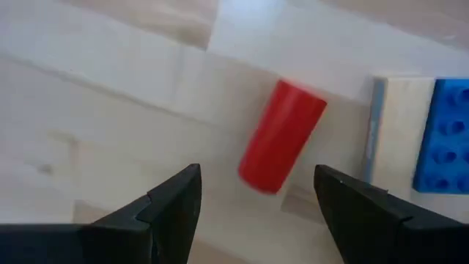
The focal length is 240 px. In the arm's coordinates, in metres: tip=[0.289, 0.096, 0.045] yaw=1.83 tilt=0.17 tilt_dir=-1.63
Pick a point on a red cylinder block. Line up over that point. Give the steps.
Red cylinder block: at (282, 137)
Where the gripper would land: (264, 151)
Gap right in the picture ~ 0.009 m
Gap up in the picture ~ 0.009 m
Picture right, in the arm's axes = (cos(yaw), sin(yaw)) = (cos(1.83), sin(1.83)) = (-0.256, 0.967)
Picture up, in the arm's axes = (-sin(yaw), cos(yaw)) = (-0.967, -0.256)
Move = gap right * picture right + gap up * picture up = 0.009 * (-0.256, 0.967) + 0.009 * (-0.967, -0.256) = (-0.011, 0.006) m
New position = tip + move = (0.289, 0.096) + (-0.011, 0.006) = (0.278, 0.102) m
Distance to move = sqrt((-0.011)**2 + 0.006**2) = 0.013 m
Lined up to begin with (within 0.02 m)? 0.013 < 0.02, so yes
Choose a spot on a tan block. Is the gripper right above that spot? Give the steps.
Tan block: at (396, 132)
Where the gripper would land: (264, 151)
Gap right in the picture ~ 0.073 m
Gap up in the picture ~ 0.012 m
Picture right, in the arm's axes = (cos(yaw), sin(yaw)) = (cos(1.83), sin(1.83)) = (-0.256, 0.967)
Picture up, in the arm's axes = (-sin(yaw), cos(yaw)) = (-0.967, -0.256)
Move = gap right * picture right + gap up * picture up = 0.073 * (-0.256, 0.967) + 0.012 * (-0.967, -0.256) = (-0.030, 0.068) m
New position = tip + move = (0.289, 0.096) + (-0.030, 0.068) = (0.259, 0.164) m
Distance to move = sqrt((-0.030)**2 + 0.068**2) = 0.074 m
Lined up (within 0.02 m)? 0.074 >= 0.02, so no
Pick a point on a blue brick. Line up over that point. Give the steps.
Blue brick: at (443, 136)
Where the gripper would land: (264, 151)
Gap right in the picture ~ 0.095 m
Gap up in the picture ~ 0.012 m
Picture right, in the arm's axes = (cos(yaw), sin(yaw)) = (cos(1.83), sin(1.83)) = (-0.256, 0.967)
Picture up, in the arm's axes = (-sin(yaw), cos(yaw)) = (-0.967, -0.256)
Move = gap right * picture right + gap up * picture up = 0.095 * (-0.256, 0.967) + 0.012 * (-0.967, -0.256) = (-0.036, 0.089) m
New position = tip + move = (0.289, 0.096) + (-0.036, 0.089) = (0.253, 0.185) m
Distance to move = sqrt((-0.036)**2 + 0.089**2) = 0.096 m
Lined up to begin with (within 0.02 m)? 0.096 >= 0.02, so no
